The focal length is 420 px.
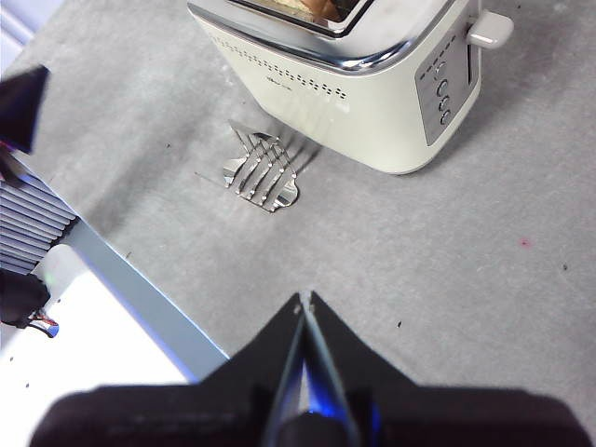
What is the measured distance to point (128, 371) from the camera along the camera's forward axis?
0.477 m

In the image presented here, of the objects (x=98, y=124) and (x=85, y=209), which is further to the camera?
(x=98, y=124)

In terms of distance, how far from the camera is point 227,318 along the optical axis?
45.4cm

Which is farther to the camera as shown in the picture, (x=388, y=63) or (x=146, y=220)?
(x=146, y=220)

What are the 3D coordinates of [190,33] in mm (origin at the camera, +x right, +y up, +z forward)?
(-176, 288, 646)

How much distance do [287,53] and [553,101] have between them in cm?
27.4

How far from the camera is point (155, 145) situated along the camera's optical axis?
0.586 metres

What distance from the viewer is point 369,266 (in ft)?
1.380

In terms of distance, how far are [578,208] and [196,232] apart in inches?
15.71

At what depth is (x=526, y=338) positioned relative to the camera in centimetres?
35.2

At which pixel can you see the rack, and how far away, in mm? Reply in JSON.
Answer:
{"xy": [263, 168], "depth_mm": 506}

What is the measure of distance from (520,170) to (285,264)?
25.0 cm

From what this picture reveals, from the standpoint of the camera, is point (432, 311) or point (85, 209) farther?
point (85, 209)

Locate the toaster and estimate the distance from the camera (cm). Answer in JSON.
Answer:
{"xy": [372, 75], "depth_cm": 29.2}

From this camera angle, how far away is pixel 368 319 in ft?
1.320

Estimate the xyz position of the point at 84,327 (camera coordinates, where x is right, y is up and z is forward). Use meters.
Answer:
(-0.273, -0.130, 0.521)

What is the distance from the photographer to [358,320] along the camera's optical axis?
1.330 ft

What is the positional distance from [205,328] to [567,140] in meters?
0.410

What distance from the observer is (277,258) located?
1.509 ft
